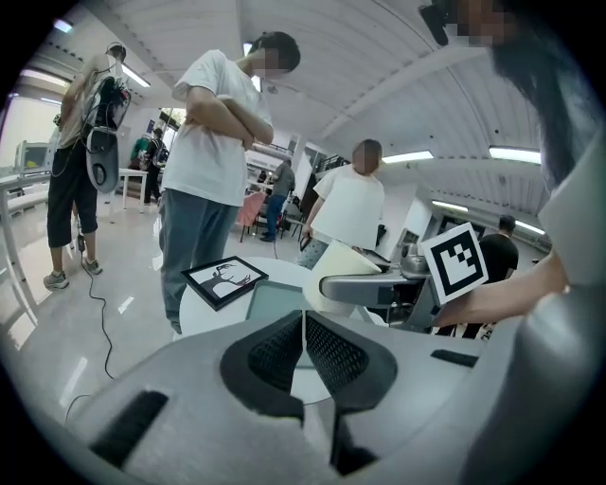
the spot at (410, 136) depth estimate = 1.999 m.
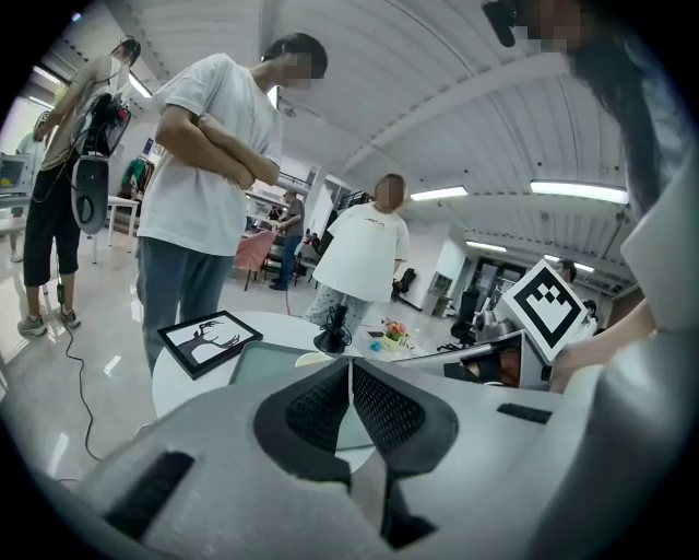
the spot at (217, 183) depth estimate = 0.361 m.
